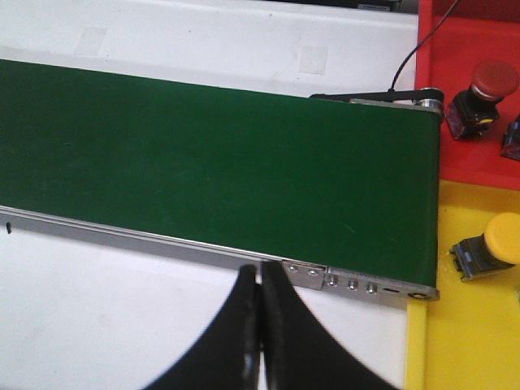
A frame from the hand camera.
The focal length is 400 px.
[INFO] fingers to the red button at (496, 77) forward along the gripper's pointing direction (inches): 10.1
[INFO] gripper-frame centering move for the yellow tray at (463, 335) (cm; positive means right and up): +16.4, -15.9
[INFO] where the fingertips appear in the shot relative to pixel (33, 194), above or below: below
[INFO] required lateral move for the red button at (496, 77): right
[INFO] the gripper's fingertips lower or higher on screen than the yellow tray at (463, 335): higher
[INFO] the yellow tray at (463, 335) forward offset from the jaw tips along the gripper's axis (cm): 16.9
